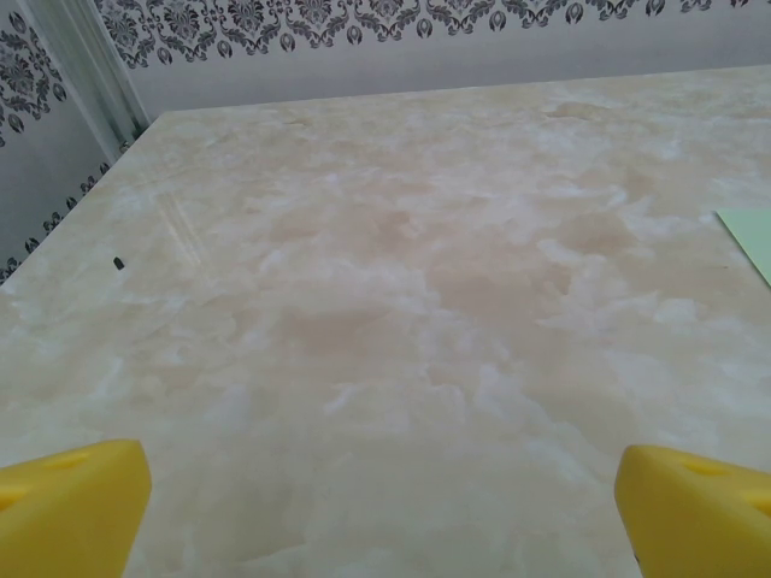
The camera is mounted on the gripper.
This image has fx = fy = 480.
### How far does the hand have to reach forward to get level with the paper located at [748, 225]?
6.6 in.

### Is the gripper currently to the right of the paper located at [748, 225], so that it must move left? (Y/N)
N.

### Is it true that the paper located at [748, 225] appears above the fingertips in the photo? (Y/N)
Y.

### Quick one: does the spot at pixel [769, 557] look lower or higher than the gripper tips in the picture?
Lower.

